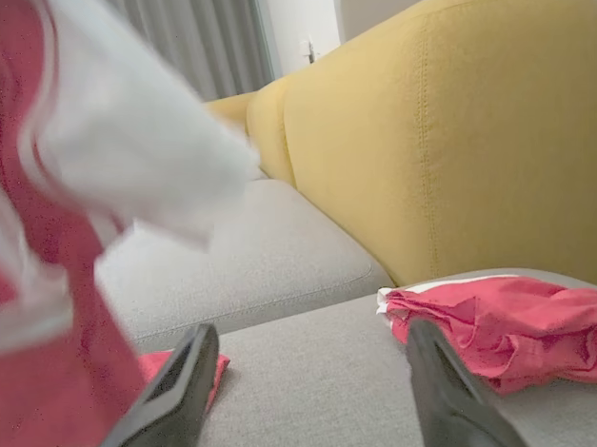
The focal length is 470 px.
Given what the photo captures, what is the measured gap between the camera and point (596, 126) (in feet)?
2.008

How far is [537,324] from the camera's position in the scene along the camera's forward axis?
0.275m

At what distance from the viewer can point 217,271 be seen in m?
0.724

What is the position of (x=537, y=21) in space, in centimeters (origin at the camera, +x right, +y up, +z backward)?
(28.1, 23.5, -58.3)

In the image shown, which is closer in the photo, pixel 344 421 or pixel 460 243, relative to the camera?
pixel 344 421

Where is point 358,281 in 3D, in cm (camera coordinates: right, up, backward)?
(8.6, -8.2, -66.5)

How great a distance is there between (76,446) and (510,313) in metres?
0.250

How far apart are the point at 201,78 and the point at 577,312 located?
11.495ft

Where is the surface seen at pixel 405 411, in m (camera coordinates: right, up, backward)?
(0.069, -0.121, -0.288)

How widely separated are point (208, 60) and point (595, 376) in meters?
3.556

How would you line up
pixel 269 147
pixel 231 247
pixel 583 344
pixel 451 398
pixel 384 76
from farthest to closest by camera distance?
pixel 269 147 → pixel 231 247 → pixel 384 76 → pixel 583 344 → pixel 451 398

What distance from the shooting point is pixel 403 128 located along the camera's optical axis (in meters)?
0.628

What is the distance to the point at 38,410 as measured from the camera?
0.633 feet

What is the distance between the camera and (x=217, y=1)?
135.97 inches

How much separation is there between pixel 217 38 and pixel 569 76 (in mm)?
3226

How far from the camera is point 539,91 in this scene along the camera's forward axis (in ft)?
1.941

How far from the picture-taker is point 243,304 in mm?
637

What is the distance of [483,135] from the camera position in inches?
23.39

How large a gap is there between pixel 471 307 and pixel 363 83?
0.522 meters

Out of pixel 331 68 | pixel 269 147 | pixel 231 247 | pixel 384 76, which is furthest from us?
pixel 269 147

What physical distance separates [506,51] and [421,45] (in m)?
0.099

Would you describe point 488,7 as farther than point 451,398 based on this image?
Yes

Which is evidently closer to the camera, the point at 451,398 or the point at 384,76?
the point at 451,398
